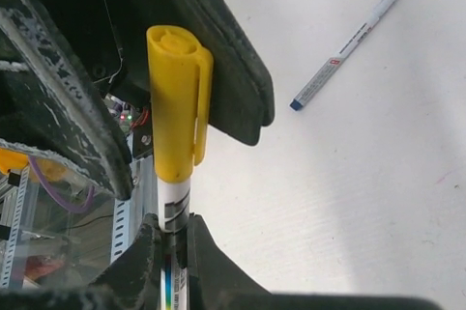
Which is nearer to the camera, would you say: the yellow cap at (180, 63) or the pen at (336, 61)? Going with the yellow cap.
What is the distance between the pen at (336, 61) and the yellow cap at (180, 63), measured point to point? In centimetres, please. About 29.0 centimetres, straight-line.
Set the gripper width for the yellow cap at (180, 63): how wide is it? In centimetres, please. It's about 1.4 centimetres across.
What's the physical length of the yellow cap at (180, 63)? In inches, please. 1.6 inches end to end.
